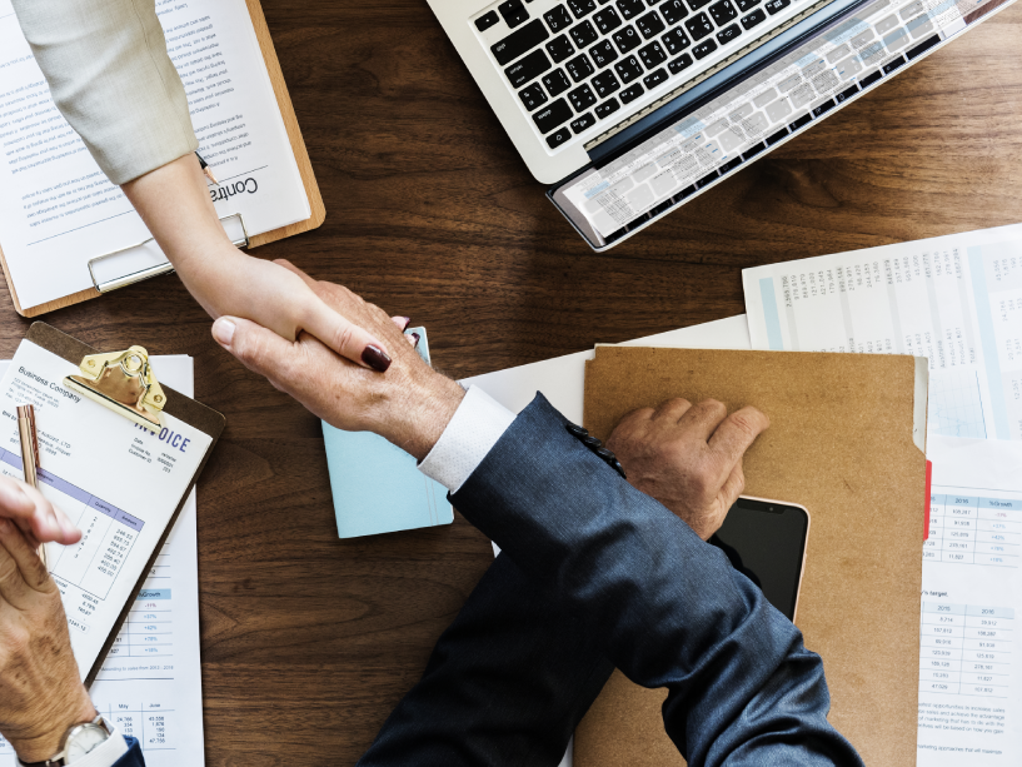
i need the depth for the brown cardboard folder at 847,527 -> approximately 78.0 cm
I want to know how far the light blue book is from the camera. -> approximately 78.9 cm
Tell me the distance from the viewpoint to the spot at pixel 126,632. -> approximately 79.5 cm
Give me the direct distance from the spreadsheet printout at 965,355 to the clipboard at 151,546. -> approximately 59.5 cm
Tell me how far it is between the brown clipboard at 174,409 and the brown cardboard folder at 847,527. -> approximately 47.9 cm
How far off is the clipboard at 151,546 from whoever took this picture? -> approximately 78.9 cm
